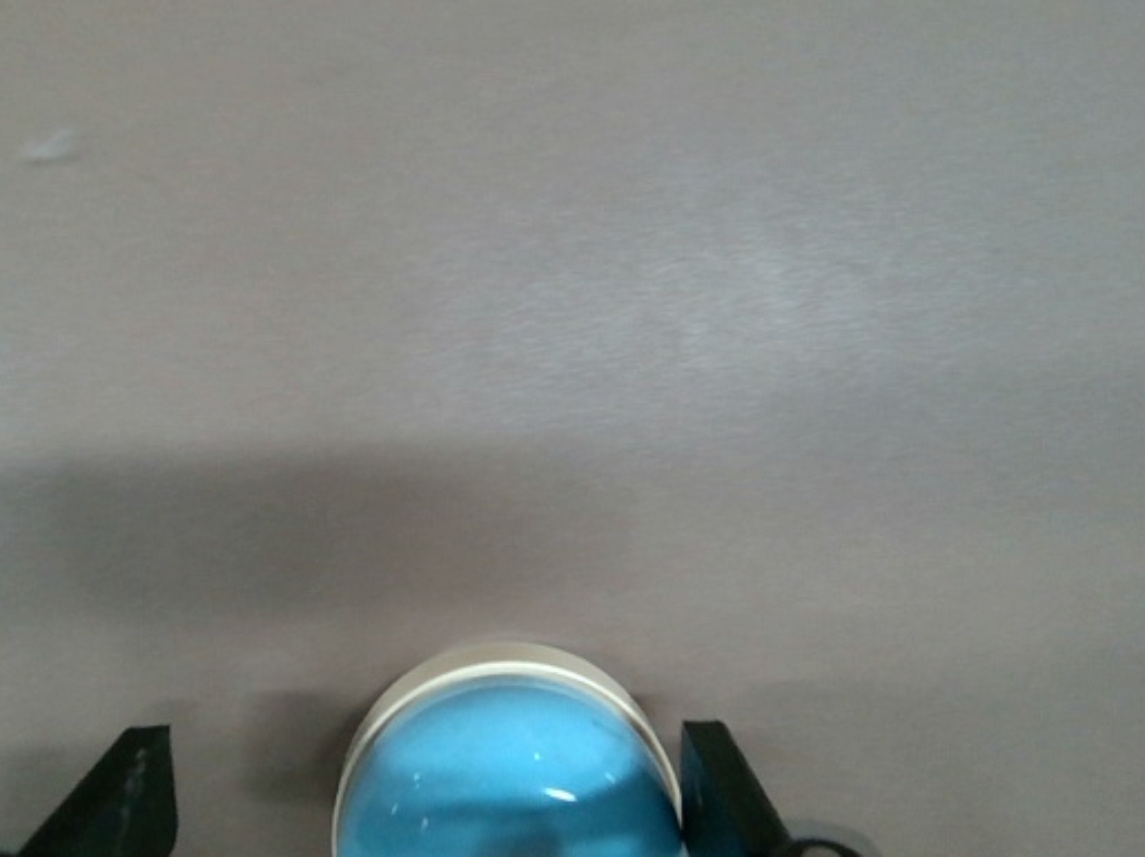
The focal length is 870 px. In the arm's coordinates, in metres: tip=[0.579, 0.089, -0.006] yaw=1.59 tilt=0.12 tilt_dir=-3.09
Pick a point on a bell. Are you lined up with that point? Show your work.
Bell: at (509, 815)
Going straight down, the gripper lands at: (427, 739)
Error right in the image ≈ 0.014 m
Error up in the image ≈ 0.002 m
Image right, in the arm's axes = (cos(yaw), sin(yaw)) = (cos(1.59), sin(1.59)) = (-0.019, 1.000)
Image up, in the arm's axes = (-sin(yaw), cos(yaw)) = (-1.000, -0.019)
Move = error right × image right + error up × image up = 0.014 × (-0.019, 1.000) + 0.002 × (-1.000, -0.019) = (-0.002, 0.014) m
Goal = tip + move = (0.579, 0.089) + (-0.002, 0.014) = (0.577, 0.103) m
Length of the move = √((-0.002)² + 0.014²) = 0.014 m
Lined up (within 0.02 m)? 0.014 < 0.02, so yes
